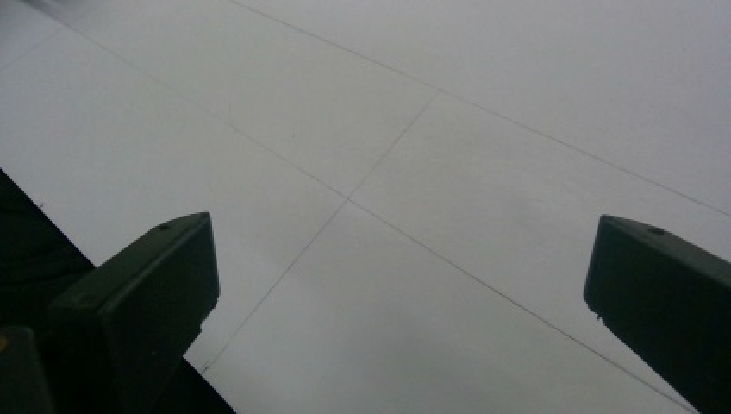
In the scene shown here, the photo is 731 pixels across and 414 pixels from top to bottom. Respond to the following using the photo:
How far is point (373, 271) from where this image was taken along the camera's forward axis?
0.182 meters

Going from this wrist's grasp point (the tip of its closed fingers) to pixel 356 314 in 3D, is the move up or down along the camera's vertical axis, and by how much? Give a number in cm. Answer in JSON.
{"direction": "down", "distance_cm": 4.1}

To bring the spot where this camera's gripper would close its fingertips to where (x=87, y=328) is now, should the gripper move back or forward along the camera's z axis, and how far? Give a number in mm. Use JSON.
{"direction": "back", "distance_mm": 57}

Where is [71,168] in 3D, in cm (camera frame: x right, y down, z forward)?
(-18.8, -2.5, 23.8)

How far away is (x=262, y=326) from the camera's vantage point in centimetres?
17.6

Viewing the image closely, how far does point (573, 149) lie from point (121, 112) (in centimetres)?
28.7

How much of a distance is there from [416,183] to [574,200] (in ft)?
0.262

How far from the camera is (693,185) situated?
0.183m

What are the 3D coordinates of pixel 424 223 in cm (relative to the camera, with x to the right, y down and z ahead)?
(3.1, 0.8, 19.1)

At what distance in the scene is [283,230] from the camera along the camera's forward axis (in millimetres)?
199

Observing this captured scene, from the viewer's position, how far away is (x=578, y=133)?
20.5 centimetres

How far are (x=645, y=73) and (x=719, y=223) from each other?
0.318 feet

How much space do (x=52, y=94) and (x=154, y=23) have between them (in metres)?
0.093

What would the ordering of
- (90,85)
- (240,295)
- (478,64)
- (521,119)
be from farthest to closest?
(90,85) → (478,64) → (521,119) → (240,295)

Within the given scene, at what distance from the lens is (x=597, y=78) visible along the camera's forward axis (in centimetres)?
22.1

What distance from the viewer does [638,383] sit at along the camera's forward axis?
14.8 cm

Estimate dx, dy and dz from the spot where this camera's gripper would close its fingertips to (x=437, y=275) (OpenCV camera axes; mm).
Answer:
(26, 24, 66)

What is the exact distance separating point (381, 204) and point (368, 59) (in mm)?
111

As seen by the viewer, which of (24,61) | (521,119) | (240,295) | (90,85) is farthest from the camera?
(24,61)

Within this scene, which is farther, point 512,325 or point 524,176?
point 524,176

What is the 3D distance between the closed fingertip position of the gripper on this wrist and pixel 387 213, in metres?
0.084

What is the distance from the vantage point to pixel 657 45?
22.6cm

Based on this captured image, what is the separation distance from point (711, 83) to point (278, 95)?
25.3 cm

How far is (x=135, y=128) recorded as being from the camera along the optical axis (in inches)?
9.74

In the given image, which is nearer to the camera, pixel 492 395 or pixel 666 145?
pixel 492 395

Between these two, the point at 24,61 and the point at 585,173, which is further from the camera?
the point at 24,61

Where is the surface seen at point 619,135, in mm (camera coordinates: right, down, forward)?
(138, -39, 201)
